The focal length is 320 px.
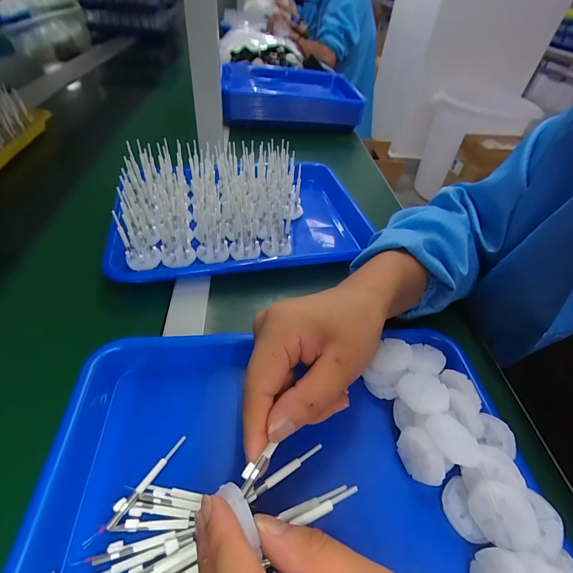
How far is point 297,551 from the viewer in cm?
13.9

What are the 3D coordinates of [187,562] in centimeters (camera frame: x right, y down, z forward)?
(-6.0, 16.8, 19.3)

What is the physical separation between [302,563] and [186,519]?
0.355ft

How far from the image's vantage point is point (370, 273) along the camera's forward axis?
0.270 metres

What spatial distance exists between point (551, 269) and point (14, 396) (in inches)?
34.64

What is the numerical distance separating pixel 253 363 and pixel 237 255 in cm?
22.5

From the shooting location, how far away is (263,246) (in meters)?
0.400

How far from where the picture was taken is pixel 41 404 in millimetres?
663

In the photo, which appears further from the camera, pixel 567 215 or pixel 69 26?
pixel 69 26

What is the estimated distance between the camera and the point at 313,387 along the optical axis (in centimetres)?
18.5

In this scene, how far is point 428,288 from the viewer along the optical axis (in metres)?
0.308

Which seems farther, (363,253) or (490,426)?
(363,253)

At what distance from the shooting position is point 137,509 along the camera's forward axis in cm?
20.9

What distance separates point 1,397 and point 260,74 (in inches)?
37.17

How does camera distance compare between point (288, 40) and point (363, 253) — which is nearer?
point (363, 253)

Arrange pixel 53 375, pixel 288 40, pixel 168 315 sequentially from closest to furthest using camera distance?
pixel 168 315 → pixel 53 375 → pixel 288 40

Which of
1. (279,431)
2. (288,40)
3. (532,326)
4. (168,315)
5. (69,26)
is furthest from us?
(69,26)

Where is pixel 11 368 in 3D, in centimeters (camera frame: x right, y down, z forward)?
(-54.9, 16.3, 63.2)

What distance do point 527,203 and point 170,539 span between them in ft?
1.228

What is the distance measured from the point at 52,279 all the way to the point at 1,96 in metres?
0.335

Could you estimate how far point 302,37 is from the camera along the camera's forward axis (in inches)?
47.05

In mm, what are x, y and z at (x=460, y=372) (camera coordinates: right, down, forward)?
(142, 70, 259)

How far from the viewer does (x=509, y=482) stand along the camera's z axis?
0.206m
